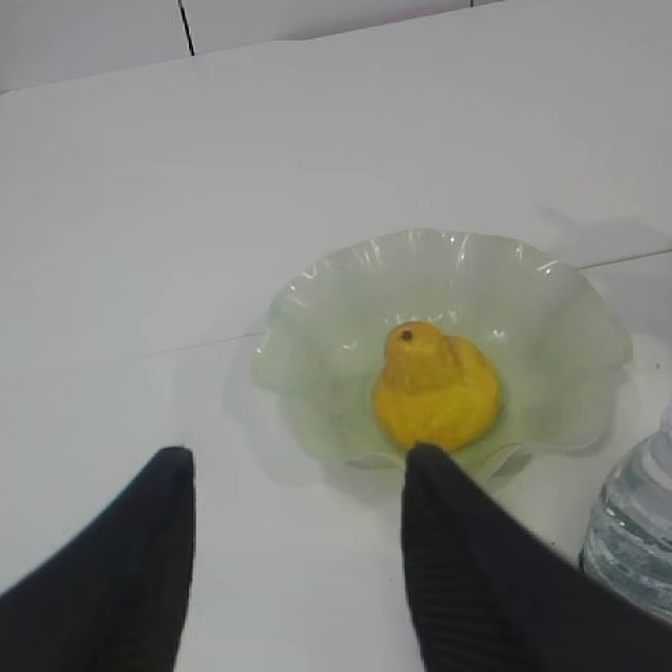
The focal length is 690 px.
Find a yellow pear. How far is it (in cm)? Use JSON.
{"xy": [436, 395], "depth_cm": 38.0}
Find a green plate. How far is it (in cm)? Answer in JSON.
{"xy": [319, 301], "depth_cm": 48.0}
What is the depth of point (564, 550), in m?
0.362
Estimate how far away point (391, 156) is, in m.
0.695
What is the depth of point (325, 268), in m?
0.485
